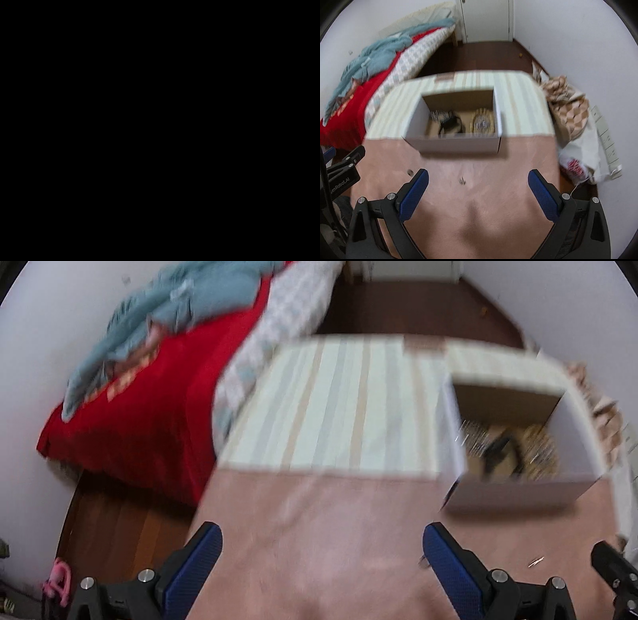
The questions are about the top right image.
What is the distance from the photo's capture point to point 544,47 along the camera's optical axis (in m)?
0.910

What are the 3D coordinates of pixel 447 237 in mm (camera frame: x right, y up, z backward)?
(-59, -194, -169)

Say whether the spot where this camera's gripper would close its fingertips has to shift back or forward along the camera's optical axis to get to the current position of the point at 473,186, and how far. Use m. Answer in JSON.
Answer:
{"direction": "forward", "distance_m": 0.091}

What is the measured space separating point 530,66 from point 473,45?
3.613 ft

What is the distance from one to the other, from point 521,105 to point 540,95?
0.084 meters

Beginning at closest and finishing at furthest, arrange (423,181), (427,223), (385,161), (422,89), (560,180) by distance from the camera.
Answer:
(423,181) < (427,223) < (385,161) < (422,89) < (560,180)

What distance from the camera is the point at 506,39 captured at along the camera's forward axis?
178.3 centimetres

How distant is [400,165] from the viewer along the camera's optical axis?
251mm

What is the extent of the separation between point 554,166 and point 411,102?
454 millimetres

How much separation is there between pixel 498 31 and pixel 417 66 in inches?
77.24

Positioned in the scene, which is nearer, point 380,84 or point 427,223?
point 427,223

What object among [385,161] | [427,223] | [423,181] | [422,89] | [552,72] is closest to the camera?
[423,181]

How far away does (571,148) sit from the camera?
1.745ft

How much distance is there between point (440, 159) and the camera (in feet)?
0.833

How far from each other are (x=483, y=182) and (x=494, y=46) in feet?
6.976

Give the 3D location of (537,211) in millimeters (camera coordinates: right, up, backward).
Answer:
(115, -146, -182)

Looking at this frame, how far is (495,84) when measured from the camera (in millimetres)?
363

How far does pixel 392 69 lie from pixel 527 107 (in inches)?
28.53

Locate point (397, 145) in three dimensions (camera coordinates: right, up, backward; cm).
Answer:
(-21.9, -2.6, -28.1)

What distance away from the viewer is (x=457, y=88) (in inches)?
14.57

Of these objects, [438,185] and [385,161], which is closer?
[438,185]

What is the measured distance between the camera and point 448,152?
256 millimetres

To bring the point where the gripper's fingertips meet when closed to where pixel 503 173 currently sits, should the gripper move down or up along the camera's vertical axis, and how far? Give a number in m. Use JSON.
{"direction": "down", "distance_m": 0.038}

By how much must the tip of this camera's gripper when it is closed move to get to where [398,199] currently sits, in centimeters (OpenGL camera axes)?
(-5.4, -0.6, 7.0)

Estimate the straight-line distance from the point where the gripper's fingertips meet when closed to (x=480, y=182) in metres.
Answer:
0.109

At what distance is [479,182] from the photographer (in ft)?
0.736

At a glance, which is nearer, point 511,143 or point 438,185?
point 438,185
